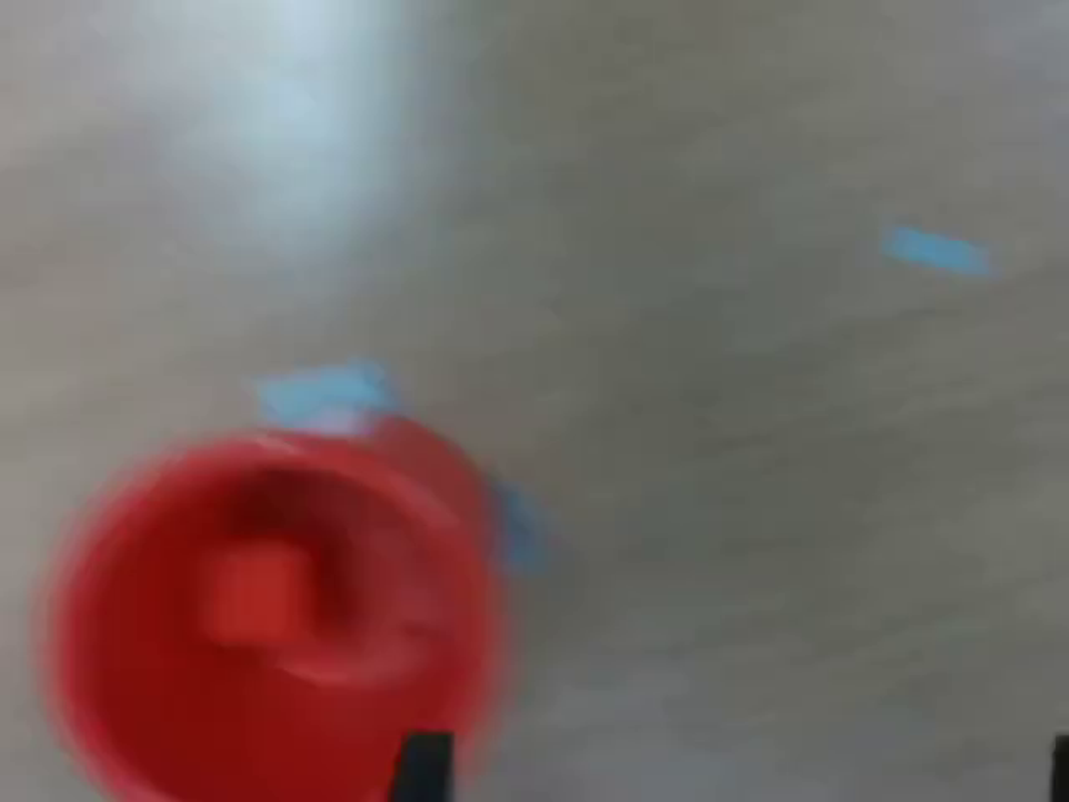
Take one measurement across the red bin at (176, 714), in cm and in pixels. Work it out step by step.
Actual size ≈ 9.5 cm
Opposite edges: (47, 630), (497, 601)
Size in the image = √((497 - 47)² + (630 - 601)²) = 451 px
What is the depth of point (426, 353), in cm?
27.4
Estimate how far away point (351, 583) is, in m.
0.28
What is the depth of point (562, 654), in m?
0.29
